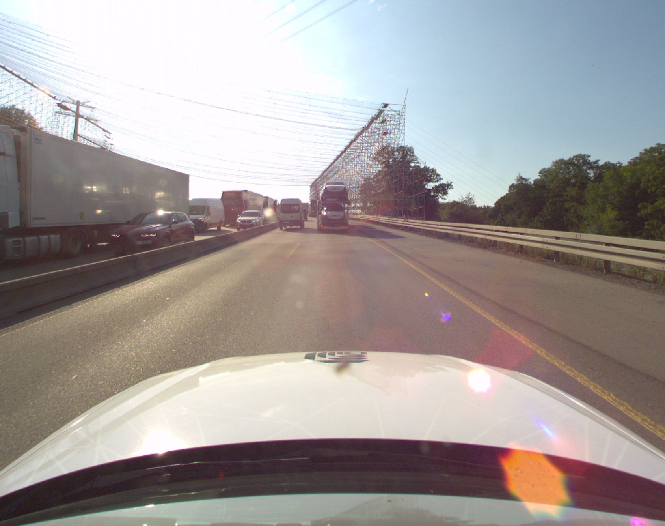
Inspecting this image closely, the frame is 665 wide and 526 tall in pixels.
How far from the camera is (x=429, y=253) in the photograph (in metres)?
13.5

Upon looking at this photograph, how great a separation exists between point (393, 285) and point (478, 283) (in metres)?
1.72

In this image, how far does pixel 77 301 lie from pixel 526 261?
10958mm

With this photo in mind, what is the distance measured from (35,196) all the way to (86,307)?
7.24m

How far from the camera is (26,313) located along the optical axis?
615 centimetres

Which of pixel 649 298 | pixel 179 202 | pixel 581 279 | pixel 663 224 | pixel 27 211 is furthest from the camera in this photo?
pixel 663 224

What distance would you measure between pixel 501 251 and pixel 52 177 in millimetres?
15140

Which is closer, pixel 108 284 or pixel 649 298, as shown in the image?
pixel 649 298

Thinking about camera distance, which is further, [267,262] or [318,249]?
[318,249]

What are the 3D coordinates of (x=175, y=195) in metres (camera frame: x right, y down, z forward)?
(-9.12, -3.87, 21.86)

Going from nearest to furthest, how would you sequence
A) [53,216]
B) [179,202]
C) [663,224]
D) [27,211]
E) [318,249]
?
[27,211] → [53,216] → [318,249] → [179,202] → [663,224]

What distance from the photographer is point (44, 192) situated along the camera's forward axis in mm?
11506

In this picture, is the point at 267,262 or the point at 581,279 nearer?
the point at 581,279

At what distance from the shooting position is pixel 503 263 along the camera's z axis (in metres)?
10.8

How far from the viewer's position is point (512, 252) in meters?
13.0

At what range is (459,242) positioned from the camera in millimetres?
17441

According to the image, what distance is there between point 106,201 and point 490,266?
14080 millimetres

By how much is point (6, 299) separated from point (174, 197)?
1692 centimetres

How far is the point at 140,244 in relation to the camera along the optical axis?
13353mm

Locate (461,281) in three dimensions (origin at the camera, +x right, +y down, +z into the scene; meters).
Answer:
(2.71, 0.35, 8.19)

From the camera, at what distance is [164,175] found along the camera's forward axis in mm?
20257

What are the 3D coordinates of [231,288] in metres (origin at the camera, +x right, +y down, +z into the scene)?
(-2.00, 0.48, 7.75)

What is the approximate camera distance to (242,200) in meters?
40.5
